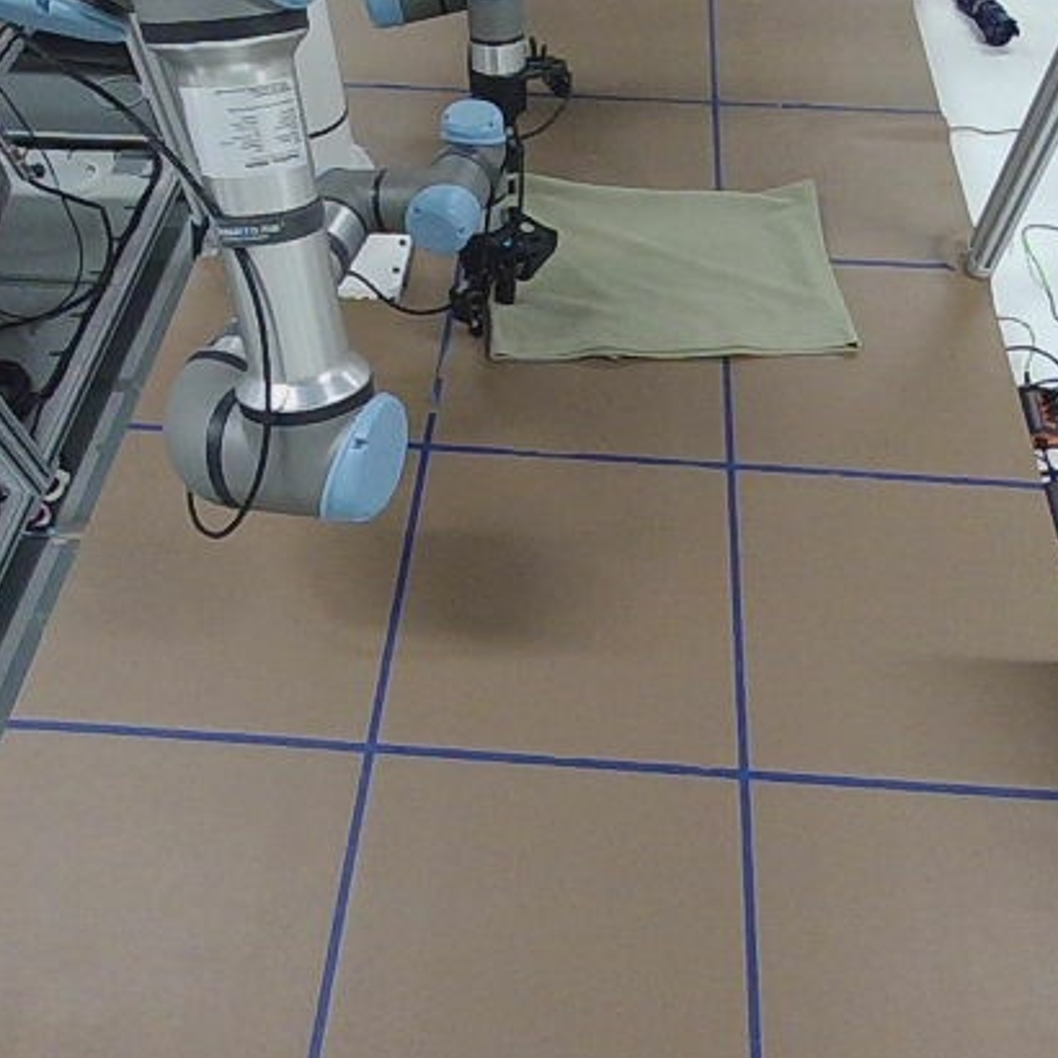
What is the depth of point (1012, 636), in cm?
109.1
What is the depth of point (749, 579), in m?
1.138
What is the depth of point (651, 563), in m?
1.148
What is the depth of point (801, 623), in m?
1.108
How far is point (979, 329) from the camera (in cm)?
137.1
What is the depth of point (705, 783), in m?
0.998
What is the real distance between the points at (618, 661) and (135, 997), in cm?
57.0
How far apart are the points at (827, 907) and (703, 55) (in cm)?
148.4
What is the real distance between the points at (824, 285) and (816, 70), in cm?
58.7
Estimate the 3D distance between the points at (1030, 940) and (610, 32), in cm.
162.4
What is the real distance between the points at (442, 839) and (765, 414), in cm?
68.4
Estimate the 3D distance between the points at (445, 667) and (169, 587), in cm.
34.8
